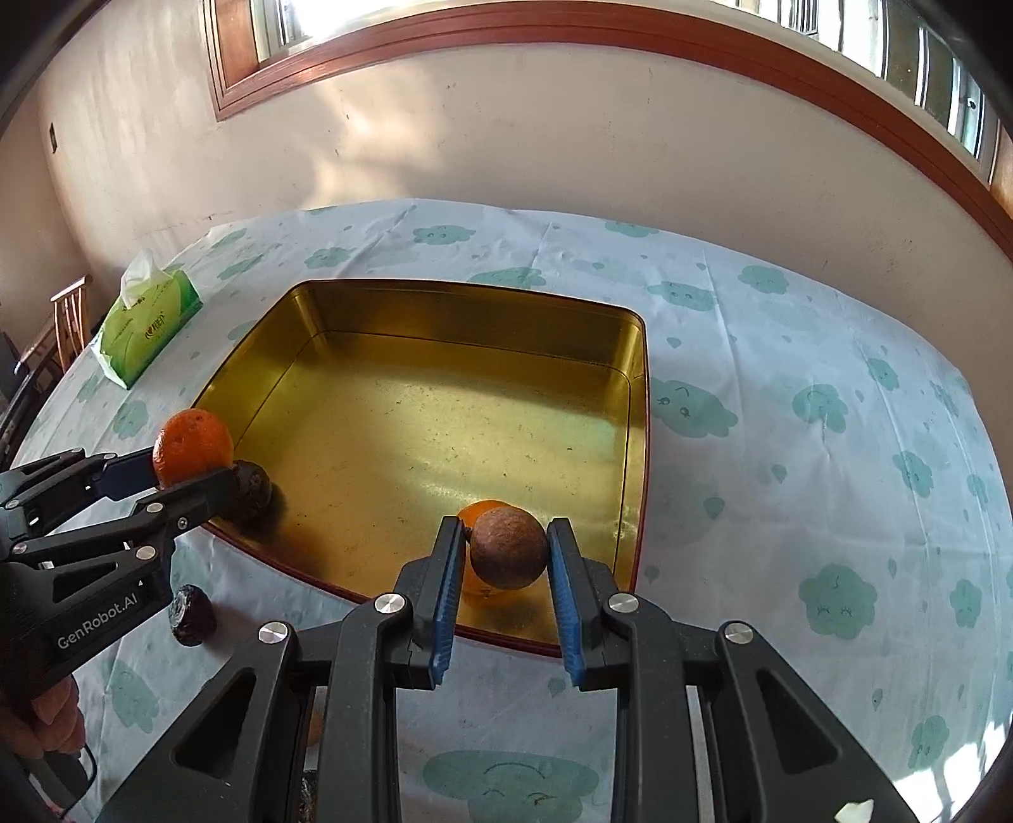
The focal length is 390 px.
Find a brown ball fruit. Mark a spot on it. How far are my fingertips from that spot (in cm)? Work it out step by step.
Where the fingertips would meet: pixel (507, 537), depth ≈ 12.9 cm
Brown ball fruit: pixel (510, 548), depth ≈ 10.5 cm
Forward = object depth - fingertip depth = 10.5 - 12.9 = -2.4 cm
Right of the fingertips ≈ 0.1 cm
Down from the fingertips ≈ -0.4 cm
Distance = √(forward² + right² + down²) = √((-2.4)² + 0.1² + (-0.4)²) = 2.4 cm
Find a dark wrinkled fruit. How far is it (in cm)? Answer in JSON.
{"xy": [254, 485], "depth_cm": 17.7}
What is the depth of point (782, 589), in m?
0.150
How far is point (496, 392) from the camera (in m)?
0.233
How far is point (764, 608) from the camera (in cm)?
14.6
